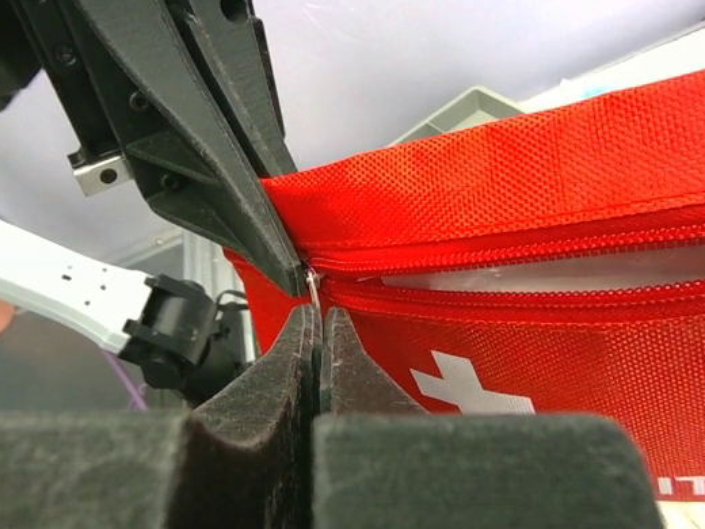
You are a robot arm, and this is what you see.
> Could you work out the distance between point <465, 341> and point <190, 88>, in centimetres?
About 9.8 centimetres, straight-line.
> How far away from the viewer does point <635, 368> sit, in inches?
Roughly 4.6 inches from the viewpoint.
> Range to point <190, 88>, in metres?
Roughly 0.142 metres from the viewpoint.
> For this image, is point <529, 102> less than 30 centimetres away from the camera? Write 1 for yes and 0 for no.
0
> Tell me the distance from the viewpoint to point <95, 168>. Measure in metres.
Estimated at 0.183 metres.
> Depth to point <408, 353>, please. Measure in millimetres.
Its depth is about 144 millimetres.
